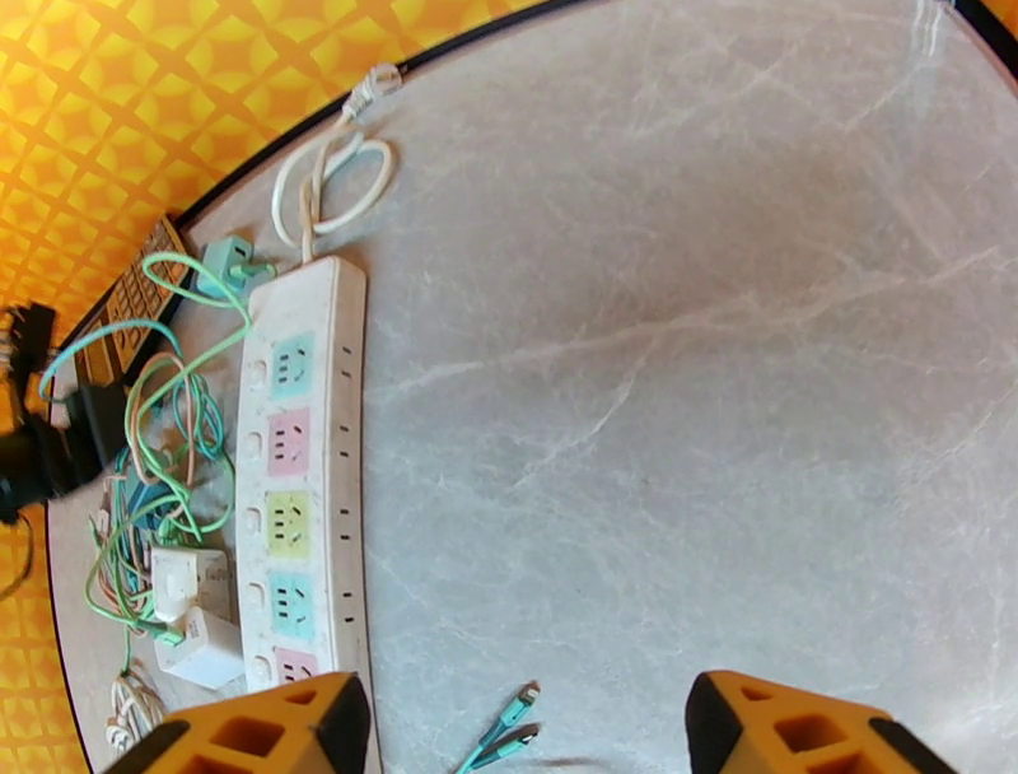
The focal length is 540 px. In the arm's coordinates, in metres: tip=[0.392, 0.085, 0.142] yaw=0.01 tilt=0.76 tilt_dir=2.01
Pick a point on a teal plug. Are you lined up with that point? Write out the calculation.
Teal plug: pixel (232, 261)
Spot straight below the gripper: (649, 591)
Offset right in the picture ≈ -0.275 m
Offset up in the picture ≈ 0.206 m
Picture right, in the arm's axes = (cos(yaw), sin(yaw)) = (cos(0.01), sin(0.01)) = (1.000, 0.010)
Picture up, in the arm's axes = (-sin(yaw), cos(yaw)) = (-0.010, 1.000)
Move = offset right × picture right + offset up × picture up = -0.275 × (1.000, 0.010) + 0.206 × (-0.010, 1.000) = (-0.277, 0.203) m
Goal = tip + move = (0.392, 0.085) + (-0.277, 0.203) = (0.115, 0.288) m
Length of the move = √((-0.277)² + 0.203²) = 0.343 m
Lined up (within 0.02 m)? 0.343 ≥ 0.02, so no
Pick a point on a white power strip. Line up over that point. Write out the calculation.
White power strip: pixel (302, 485)
Spot straight below the gripper: (649, 591)
Offset right in the picture ≈ -0.166 m
Offset up in the picture ≈ 0.046 m
Picture right, in the arm's axes = (cos(yaw), sin(yaw)) = (cos(0.01), sin(0.01)) = (1.000, 0.010)
Picture up, in the arm's axes = (-sin(yaw), cos(yaw)) = (-0.010, 1.000)
Move = offset right × picture right + offset up × picture up = -0.166 × (1.000, 0.010) + 0.046 × (-0.010, 1.000) = (-0.166, 0.044) m
Goal = tip + move = (0.392, 0.085) + (-0.166, 0.044) = (0.226, 0.129) m
Length of the move = √((-0.166)² + 0.044²) = 0.172 m
Lined up to begin with (within 0.02 m)? 0.172 ≥ 0.02, so no
